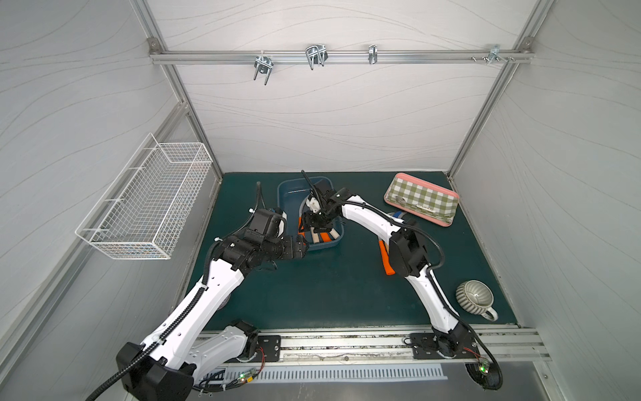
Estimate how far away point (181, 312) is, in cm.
41.5
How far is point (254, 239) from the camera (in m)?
0.562
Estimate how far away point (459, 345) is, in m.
0.654
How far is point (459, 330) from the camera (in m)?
0.658
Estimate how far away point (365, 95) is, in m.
0.950
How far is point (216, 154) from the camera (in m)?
1.162
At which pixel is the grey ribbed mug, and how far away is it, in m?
(475, 296), 0.849 m
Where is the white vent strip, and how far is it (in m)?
(265, 373), 0.712 m
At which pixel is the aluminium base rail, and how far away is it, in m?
(424, 345), 0.751 m
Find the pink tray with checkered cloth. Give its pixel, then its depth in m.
(424, 198), 1.132 m
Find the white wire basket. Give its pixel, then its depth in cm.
(142, 213), 69.0 cm
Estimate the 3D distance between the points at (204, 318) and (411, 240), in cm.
50.6
